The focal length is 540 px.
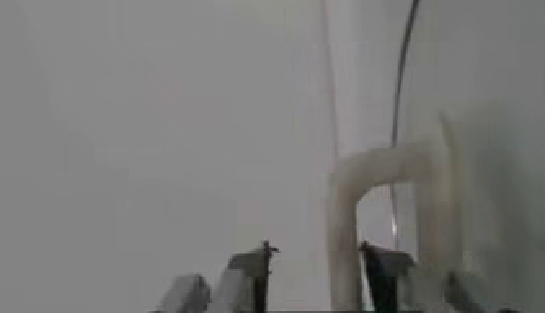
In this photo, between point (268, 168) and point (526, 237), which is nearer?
point (526, 237)

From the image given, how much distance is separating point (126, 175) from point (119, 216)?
0.133 feet

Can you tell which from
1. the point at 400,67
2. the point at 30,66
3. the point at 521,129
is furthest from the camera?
the point at 30,66

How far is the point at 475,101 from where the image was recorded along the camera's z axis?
24.4 cm

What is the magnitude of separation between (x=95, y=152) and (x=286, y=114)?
0.19 meters

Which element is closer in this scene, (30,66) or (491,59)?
(491,59)

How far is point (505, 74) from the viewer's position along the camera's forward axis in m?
0.20

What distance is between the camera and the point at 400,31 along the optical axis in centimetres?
31.3

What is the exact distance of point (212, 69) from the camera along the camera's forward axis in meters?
0.55

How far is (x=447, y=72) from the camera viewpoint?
9.96 inches

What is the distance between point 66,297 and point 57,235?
0.06m

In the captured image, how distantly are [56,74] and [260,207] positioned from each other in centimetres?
24.2

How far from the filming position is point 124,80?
1.764ft

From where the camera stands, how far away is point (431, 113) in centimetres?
27.8

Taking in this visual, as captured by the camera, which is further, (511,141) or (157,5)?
(157,5)

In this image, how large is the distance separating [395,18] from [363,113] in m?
0.10

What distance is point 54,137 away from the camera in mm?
529

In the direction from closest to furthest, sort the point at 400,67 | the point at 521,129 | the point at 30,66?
1. the point at 521,129
2. the point at 400,67
3. the point at 30,66

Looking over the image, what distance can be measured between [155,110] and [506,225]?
0.40 m

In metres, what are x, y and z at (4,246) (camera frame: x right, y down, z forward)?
(-0.257, 0.086, 0.523)

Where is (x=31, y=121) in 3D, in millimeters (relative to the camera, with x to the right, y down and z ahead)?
(-233, -34, 526)

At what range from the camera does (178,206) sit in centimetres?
54.5

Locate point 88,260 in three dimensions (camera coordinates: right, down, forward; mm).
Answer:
(-179, 101, 534)
